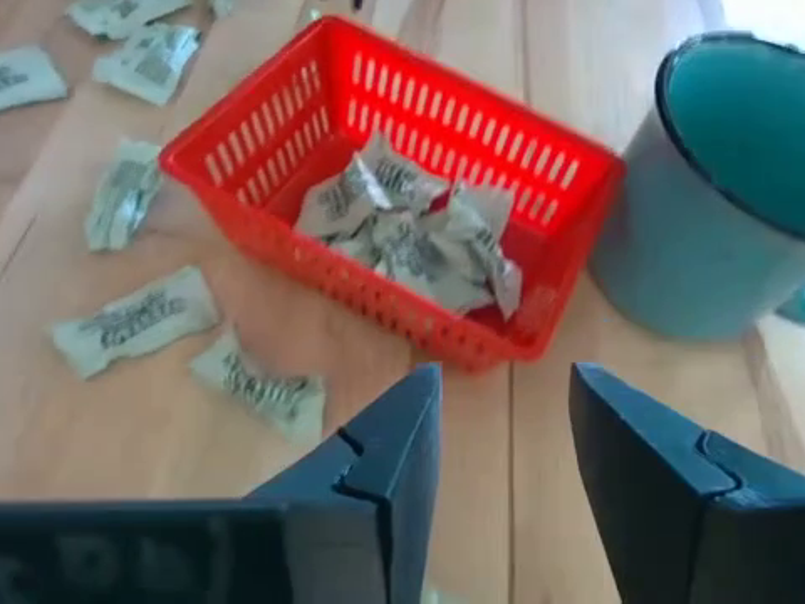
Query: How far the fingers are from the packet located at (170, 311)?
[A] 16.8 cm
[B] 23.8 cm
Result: [A]
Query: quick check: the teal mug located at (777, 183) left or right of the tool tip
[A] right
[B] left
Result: [A]
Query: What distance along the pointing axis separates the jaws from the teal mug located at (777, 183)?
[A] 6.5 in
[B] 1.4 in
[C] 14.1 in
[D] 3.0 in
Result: [A]
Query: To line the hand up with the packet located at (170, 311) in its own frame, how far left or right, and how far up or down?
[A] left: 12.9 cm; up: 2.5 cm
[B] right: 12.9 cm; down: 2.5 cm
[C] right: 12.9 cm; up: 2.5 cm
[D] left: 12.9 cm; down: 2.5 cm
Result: [D]
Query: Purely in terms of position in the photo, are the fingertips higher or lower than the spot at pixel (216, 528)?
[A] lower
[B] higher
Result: [B]
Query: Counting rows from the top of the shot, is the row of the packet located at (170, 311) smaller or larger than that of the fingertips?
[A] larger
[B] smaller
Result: [B]
